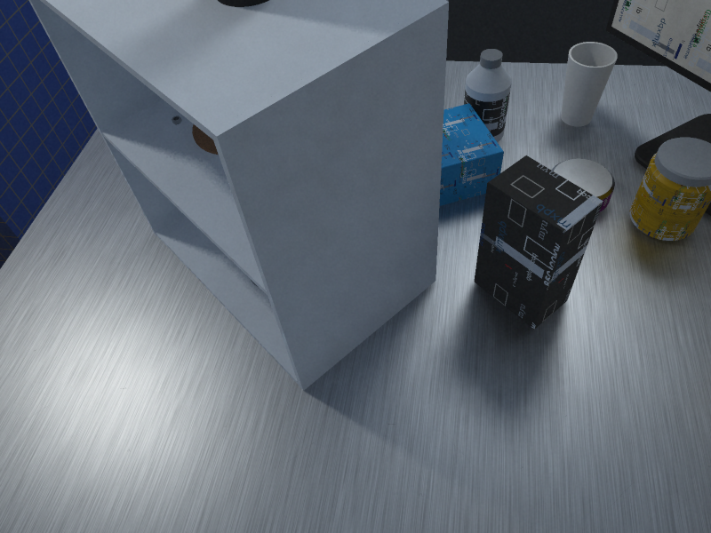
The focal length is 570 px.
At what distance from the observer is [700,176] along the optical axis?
65.7 cm

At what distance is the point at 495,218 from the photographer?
0.62 m

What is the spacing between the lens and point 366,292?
2.047 feet

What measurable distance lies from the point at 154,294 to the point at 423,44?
48.8 centimetres

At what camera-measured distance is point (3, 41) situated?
4.772ft

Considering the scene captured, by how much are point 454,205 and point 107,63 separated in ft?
1.55

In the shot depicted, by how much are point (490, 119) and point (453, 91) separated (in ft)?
0.51

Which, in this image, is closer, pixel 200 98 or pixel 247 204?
pixel 200 98

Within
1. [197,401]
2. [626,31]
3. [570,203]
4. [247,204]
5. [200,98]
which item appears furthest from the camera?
[626,31]

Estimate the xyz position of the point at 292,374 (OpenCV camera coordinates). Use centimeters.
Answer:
(-7.2, 12.4, 65.9)

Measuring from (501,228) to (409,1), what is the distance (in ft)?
0.86

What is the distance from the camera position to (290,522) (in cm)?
56.6

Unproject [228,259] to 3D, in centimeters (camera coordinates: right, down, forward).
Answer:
(-17.1, -0.9, 77.4)

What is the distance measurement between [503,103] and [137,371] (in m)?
0.61

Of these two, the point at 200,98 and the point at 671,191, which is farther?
the point at 671,191

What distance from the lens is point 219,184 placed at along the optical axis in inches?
23.79

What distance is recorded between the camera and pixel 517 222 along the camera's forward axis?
589 millimetres

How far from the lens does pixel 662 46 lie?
2.645 feet

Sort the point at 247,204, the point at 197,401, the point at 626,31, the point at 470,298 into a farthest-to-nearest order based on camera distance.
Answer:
the point at 626,31 > the point at 470,298 > the point at 197,401 > the point at 247,204

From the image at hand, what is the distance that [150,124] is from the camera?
2.226 feet

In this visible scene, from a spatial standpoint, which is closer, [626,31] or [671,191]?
[671,191]

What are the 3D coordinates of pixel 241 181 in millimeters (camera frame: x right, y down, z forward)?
(-80, -60, 404)

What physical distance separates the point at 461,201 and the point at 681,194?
27.2 cm
